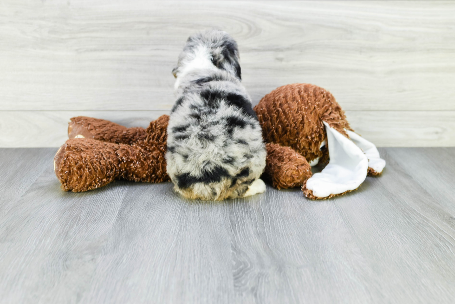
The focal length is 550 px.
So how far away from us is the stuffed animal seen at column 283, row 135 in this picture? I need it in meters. roughly 0.823 m
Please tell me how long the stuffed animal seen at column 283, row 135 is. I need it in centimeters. roughly 46.0 cm
